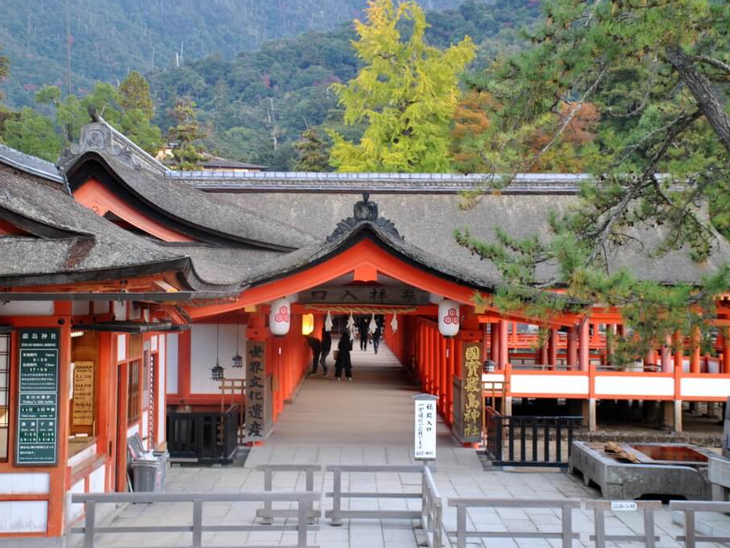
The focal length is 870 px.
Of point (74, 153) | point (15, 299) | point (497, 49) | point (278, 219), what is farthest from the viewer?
point (497, 49)

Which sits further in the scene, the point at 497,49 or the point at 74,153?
the point at 497,49

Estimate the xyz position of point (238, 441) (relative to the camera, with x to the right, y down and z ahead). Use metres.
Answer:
(-2.29, 3.03, 15.77)

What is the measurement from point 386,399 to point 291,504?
37.6 ft

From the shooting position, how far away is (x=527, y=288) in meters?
9.26

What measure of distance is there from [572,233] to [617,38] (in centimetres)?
200

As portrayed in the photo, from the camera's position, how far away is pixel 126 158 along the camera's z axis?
1943cm

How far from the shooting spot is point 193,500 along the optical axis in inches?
335

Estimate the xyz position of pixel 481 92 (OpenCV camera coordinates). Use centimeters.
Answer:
(133, -206, 996)

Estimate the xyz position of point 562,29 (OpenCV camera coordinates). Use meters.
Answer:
(2.07, -2.56, 9.19)

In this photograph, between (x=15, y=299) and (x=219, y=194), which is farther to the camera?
(x=219, y=194)

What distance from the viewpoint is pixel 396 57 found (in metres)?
36.6

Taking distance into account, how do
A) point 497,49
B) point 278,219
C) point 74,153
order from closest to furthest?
point 74,153 < point 278,219 < point 497,49

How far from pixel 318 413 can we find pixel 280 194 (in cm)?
708

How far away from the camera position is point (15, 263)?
8232 millimetres

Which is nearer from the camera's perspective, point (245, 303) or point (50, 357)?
point (50, 357)

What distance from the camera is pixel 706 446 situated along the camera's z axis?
2051cm

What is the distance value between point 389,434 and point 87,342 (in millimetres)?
7094

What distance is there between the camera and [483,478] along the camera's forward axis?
1360 cm

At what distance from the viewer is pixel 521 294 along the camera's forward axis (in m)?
9.41

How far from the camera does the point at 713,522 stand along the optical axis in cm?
1092

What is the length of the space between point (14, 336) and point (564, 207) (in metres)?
17.6

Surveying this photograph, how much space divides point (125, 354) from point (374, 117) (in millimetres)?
25901
